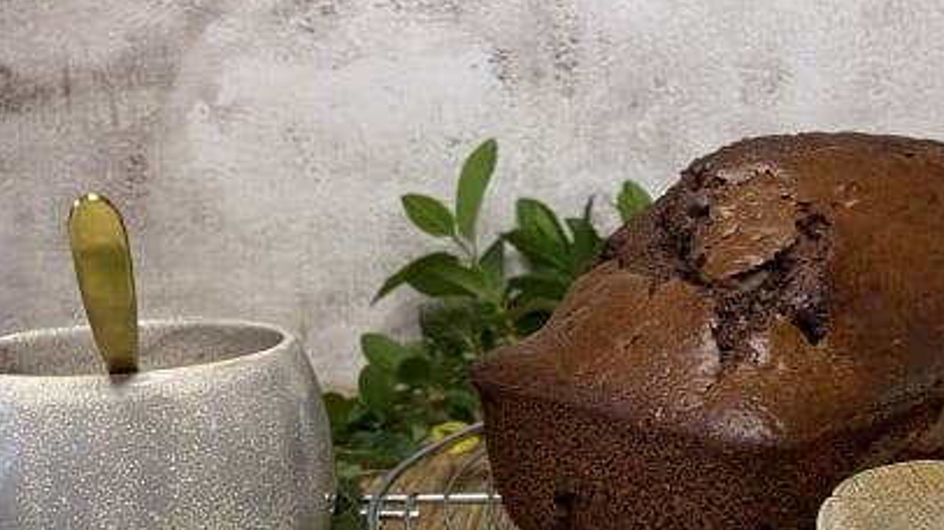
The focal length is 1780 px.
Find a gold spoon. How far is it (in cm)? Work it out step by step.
Position in the image: (105, 280)
Edge pixels: (89, 194), (124, 373)
Size in pixels = √((124 - 89)² + (373 - 194)²) = 182 px
Real size ≈ 4.6 cm
Depth = focal length × real size / size in pixels = 1780 × 4.6 / 182 = 45.0 cm
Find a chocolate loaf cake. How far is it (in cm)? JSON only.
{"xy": [787, 352], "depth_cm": 47.1}
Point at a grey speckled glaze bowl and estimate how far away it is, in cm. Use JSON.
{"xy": [129, 475], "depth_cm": 43.6}
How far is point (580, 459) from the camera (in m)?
0.477
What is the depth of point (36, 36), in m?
0.714
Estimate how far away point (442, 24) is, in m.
0.702
